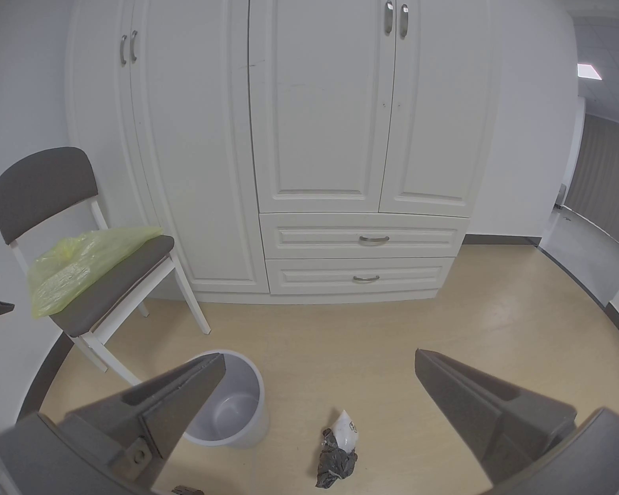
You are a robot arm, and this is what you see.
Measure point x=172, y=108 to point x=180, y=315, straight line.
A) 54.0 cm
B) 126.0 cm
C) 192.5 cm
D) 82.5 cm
D
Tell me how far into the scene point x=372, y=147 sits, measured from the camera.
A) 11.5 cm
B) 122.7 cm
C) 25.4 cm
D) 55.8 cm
D
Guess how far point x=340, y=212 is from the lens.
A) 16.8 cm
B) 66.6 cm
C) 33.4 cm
B
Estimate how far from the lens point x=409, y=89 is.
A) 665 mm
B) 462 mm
B
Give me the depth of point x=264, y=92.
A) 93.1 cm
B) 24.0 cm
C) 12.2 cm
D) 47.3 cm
D
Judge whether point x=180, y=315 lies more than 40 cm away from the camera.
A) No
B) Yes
B
